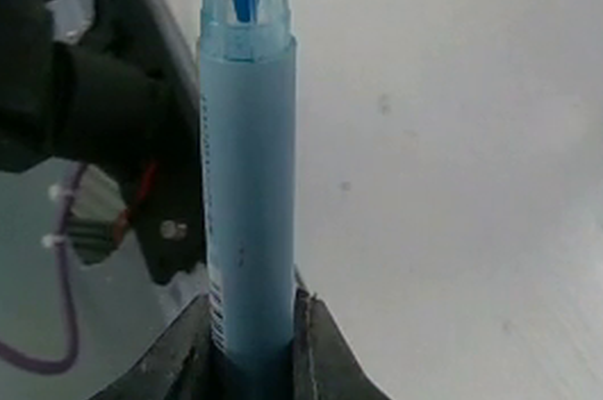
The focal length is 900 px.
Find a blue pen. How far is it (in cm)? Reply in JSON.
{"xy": [244, 44], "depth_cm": 9.4}
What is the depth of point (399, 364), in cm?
36.8
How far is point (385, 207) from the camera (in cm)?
38.5
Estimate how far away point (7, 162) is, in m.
0.454
